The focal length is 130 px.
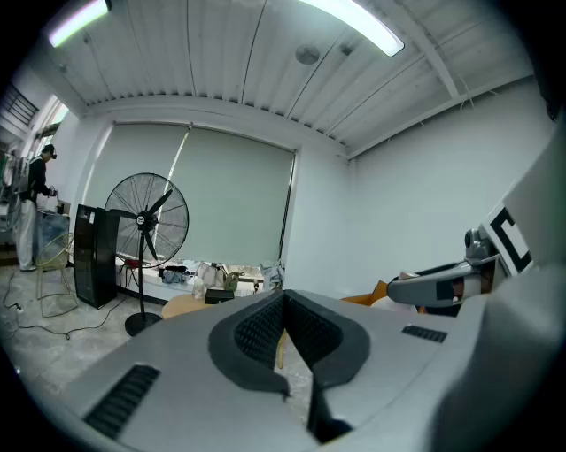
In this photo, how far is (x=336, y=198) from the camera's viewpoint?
6.777 ft

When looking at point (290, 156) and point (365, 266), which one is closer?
point (365, 266)

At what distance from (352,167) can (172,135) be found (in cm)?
300.1

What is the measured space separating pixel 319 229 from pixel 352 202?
817 mm

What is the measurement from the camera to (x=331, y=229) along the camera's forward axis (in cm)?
200.9

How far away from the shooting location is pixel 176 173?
1457mm

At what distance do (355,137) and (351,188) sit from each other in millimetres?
886

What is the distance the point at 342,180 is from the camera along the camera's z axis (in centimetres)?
213.7

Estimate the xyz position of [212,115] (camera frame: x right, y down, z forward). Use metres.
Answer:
(-1.000, -1.571, 1.434)

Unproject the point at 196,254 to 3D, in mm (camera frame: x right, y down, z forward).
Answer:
(-1128, 370, 1541)

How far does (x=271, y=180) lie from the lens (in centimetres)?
193.2

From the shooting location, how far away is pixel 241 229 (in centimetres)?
177.2

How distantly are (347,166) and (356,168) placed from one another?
17.3cm

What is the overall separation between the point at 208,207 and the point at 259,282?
1266 mm

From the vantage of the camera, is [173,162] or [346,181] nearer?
[173,162]

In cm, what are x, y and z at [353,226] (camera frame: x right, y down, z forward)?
(115.4, 1.5, 203.0)

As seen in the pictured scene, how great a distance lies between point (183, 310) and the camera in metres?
0.740

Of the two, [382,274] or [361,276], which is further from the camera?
[361,276]

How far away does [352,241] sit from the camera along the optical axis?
201.6 cm

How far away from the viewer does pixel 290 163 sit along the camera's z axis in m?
2.043

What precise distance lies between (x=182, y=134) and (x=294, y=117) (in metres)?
1.703
